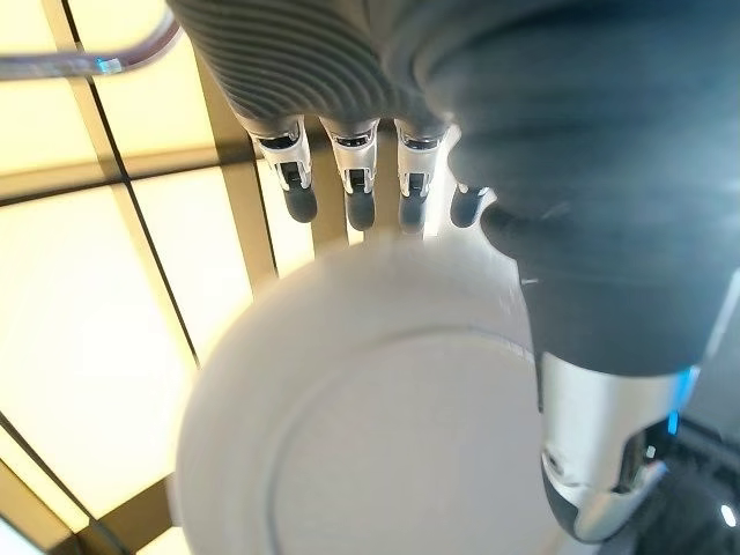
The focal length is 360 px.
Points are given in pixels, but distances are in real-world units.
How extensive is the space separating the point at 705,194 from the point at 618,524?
0.241ft

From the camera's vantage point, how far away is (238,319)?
145 millimetres

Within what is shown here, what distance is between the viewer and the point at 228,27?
5.4cm

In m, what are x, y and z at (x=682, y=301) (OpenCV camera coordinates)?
(0.045, 0.000, 0.052)

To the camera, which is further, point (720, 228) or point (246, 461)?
point (246, 461)

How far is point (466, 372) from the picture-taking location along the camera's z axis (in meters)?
0.160

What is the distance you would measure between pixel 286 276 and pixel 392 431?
8.2 cm

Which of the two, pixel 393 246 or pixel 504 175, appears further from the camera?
pixel 393 246

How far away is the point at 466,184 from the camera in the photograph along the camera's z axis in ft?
0.206

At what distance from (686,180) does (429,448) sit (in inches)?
5.62

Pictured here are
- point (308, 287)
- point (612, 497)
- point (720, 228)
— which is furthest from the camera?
point (308, 287)

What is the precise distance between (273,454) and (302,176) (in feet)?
0.361

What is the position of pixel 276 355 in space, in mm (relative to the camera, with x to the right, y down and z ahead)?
(-39, 23, 142)

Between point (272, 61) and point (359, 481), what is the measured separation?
155 mm

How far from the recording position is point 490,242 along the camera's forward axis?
0.067 meters

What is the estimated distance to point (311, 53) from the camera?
2.27 inches

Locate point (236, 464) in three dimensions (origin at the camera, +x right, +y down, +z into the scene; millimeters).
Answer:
(-55, 65, 141)

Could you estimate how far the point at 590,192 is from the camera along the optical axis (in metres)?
0.051

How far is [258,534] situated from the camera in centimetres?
14.5

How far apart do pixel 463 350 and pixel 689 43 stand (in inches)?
5.22

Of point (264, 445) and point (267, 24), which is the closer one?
point (267, 24)

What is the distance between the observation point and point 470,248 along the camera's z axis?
0.451 feet

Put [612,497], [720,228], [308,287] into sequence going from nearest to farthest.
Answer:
1. [720,228]
2. [612,497]
3. [308,287]
